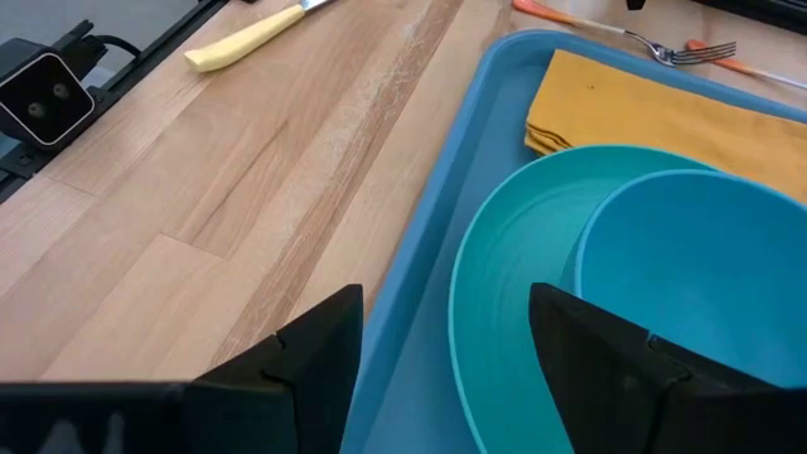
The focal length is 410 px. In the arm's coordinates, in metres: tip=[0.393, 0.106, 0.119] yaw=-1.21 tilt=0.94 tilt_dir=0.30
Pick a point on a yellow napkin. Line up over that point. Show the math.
Yellow napkin: at (598, 106)
Going straight down, the gripper lands at: (403, 392)
Gap right in the image ~ 0.151 m
Gap up in the image ~ 0.213 m
Image right, in the arm's axes = (cos(yaw), sin(yaw)) = (cos(-1.21), sin(-1.21)) = (0.353, -0.936)
Image up, in the arm's axes = (-sin(yaw), cos(yaw)) = (0.936, 0.353)
Move = gap right * image right + gap up * image up = 0.151 * (0.353, -0.936) + 0.213 * (0.936, 0.353) = (0.253, -0.066) m
Goal = tip + move = (0.393, 0.106) + (0.253, -0.066) = (0.646, 0.040) m
Distance to move = sqrt(0.253**2 + (-0.066)**2) = 0.261 m
Lined up before the move (within 0.02 m)? 0.261 >= 0.02, so no
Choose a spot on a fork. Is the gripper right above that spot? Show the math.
Fork: at (671, 57)
Going straight down, the gripper lands at: (403, 392)
Gap right in the image ~ 0.246 m
Gap up in the image ~ 0.298 m
Image right, in the arm's axes = (cos(yaw), sin(yaw)) = (cos(-1.21), sin(-1.21)) = (0.353, -0.936)
Image up, in the arm's axes = (-sin(yaw), cos(yaw)) = (0.936, 0.353)
Move = gap right * image right + gap up * image up = 0.246 * (0.353, -0.936) + 0.298 * (0.936, 0.353) = (0.366, -0.125) m
Goal = tip + move = (0.393, 0.106) + (0.366, -0.125) = (0.759, -0.019) m
Distance to move = sqrt(0.366**2 + (-0.125)**2) = 0.387 m
Lined up (within 0.02 m)? 0.387 >= 0.02, so no
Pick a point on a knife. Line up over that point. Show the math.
Knife: at (220, 54)
Going straight down, the gripper lands at: (403, 392)
Gap right in the image ~ -0.140 m
Gap up in the image ~ 0.228 m
Image right, in the arm's axes = (cos(yaw), sin(yaw)) = (cos(-1.21), sin(-1.21)) = (0.353, -0.936)
Image up, in the arm's axes = (-sin(yaw), cos(yaw)) = (0.936, 0.353)
Move = gap right * image right + gap up * image up = -0.140 * (0.353, -0.936) + 0.228 * (0.936, 0.353) = (0.164, 0.212) m
Goal = tip + move = (0.393, 0.106) + (0.164, 0.212) = (0.557, 0.318) m
Distance to move = sqrt(0.164**2 + 0.212**2) = 0.268 m
Lined up before the move (within 0.02 m)? 0.268 >= 0.02, so no
